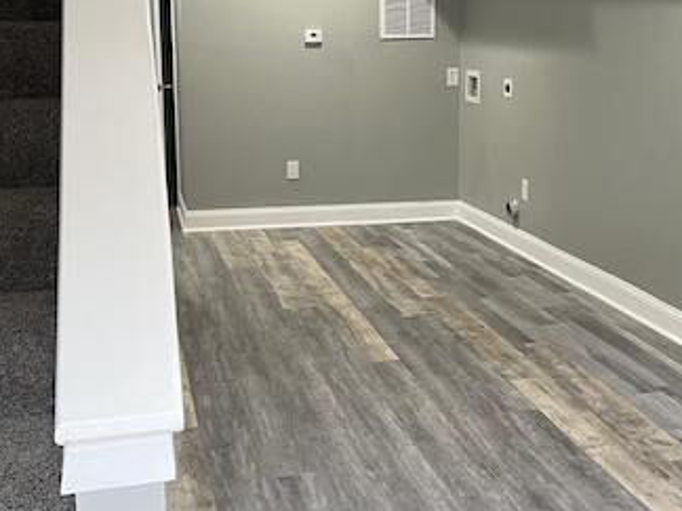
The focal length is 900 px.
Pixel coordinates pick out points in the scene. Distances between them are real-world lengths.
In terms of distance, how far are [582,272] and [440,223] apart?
1630 mm

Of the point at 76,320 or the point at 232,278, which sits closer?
the point at 76,320

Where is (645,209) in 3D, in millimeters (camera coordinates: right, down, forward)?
(1410, -216, 4158)

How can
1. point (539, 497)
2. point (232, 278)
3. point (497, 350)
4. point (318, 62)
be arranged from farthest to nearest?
point (318, 62) → point (232, 278) → point (497, 350) → point (539, 497)

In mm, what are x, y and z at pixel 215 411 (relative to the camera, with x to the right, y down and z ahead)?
(-459, 565, 3422)

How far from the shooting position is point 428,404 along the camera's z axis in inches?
136

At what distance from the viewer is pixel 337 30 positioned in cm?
592

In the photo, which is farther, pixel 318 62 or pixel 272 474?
pixel 318 62

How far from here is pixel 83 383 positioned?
44.9 inches

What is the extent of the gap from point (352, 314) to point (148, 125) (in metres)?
3.08

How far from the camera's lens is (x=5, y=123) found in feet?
7.37

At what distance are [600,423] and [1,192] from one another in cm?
217

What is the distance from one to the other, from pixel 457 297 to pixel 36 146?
9.20 ft

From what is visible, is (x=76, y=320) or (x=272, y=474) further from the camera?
(x=272, y=474)

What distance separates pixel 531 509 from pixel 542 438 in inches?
18.1

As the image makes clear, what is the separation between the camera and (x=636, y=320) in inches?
168

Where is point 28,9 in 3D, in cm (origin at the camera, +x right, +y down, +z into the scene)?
(-92, -73, 263)

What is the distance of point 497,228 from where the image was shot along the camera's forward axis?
5.78m

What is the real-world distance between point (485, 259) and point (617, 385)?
1888mm

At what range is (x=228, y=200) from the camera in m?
6.06

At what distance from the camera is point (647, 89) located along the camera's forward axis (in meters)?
4.05

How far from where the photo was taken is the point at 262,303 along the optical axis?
4.59m

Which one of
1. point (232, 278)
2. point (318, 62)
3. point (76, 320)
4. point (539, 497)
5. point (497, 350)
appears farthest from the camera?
point (318, 62)
